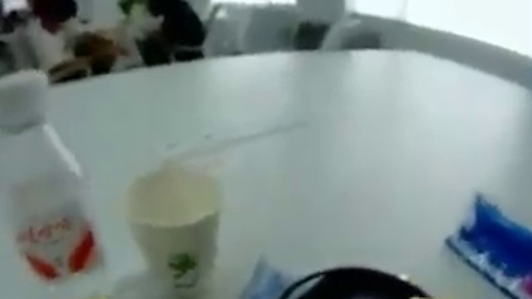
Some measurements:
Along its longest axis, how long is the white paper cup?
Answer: The estimate for the length of the white paper cup is 3.7 inches.
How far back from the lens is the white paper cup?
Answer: Measured from the camera, the white paper cup is 8.8 inches away.
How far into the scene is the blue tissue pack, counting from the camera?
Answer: The blue tissue pack sits 9.4 inches from the camera.
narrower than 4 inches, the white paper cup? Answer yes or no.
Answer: yes
